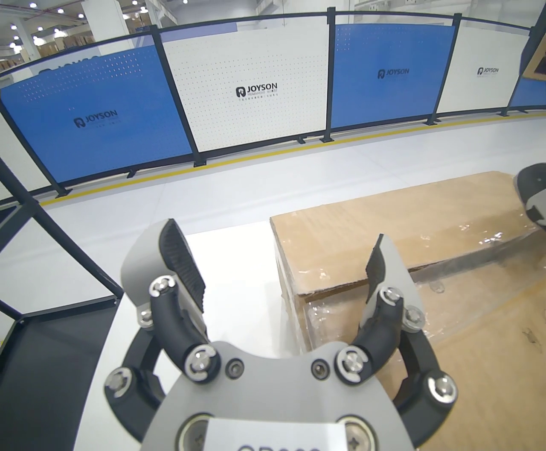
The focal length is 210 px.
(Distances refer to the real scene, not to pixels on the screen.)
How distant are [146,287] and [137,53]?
2268 mm

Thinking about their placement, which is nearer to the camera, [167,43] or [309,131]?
[167,43]

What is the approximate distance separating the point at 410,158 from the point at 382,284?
2.272 meters

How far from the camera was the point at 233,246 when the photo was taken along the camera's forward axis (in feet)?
1.391

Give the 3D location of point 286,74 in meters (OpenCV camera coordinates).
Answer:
(0.092, -1.446, 1.897)

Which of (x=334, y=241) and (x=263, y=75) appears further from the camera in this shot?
(x=263, y=75)

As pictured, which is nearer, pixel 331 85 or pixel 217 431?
pixel 217 431

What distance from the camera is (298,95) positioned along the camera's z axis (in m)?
2.035

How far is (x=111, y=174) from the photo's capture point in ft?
6.580

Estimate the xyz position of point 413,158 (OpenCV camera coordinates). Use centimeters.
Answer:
(129.1, -63.4, 188.2)

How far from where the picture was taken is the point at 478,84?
2.235 metres

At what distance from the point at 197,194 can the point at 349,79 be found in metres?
1.897

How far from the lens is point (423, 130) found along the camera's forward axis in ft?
7.621

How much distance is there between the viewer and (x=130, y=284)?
75 millimetres

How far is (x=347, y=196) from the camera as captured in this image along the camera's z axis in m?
1.576

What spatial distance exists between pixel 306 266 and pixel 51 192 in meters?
2.983

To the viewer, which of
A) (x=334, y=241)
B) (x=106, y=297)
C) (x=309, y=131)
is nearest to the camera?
(x=334, y=241)

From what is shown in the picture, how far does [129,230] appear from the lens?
145.1 cm

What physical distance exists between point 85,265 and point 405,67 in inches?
117.39

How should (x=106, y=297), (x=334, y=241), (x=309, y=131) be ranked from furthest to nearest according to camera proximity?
(x=309, y=131)
(x=106, y=297)
(x=334, y=241)

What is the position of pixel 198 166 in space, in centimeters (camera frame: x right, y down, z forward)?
(-82.0, -63.4, 214.9)

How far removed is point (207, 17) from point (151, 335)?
3621 millimetres

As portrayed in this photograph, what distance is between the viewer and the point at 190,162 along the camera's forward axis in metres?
2.173
